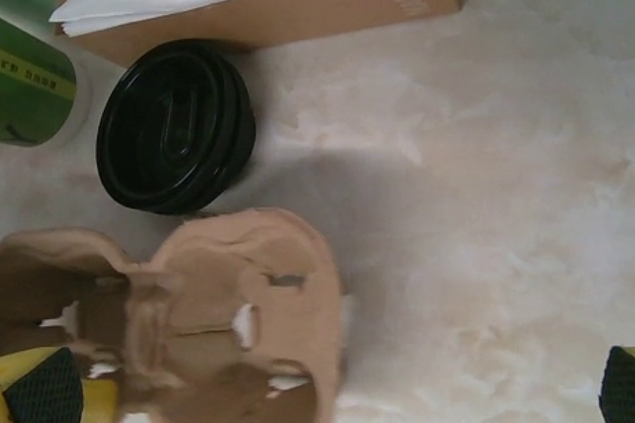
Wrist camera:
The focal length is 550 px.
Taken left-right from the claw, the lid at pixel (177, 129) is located 8.5cm to the left.
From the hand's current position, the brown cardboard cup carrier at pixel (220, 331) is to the left.
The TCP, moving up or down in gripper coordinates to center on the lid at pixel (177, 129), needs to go 3.4cm down.
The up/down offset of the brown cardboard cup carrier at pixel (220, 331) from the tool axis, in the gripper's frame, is 10.6cm down.
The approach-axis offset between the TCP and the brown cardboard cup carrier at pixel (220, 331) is 12.7cm.
